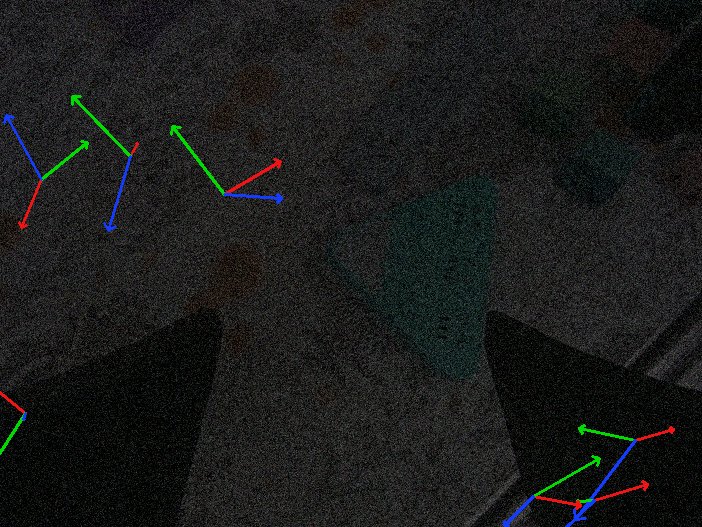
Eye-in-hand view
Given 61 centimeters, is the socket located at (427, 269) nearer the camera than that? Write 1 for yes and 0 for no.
1
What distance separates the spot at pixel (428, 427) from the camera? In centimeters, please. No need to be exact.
32
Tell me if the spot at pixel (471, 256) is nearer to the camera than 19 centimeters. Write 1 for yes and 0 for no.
0
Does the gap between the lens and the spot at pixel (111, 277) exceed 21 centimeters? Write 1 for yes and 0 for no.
1
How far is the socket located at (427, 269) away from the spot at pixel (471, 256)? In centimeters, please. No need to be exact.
3
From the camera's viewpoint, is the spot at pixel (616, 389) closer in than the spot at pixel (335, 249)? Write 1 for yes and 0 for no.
1
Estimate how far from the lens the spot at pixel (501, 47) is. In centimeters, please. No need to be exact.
38
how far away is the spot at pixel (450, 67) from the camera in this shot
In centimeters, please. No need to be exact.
35
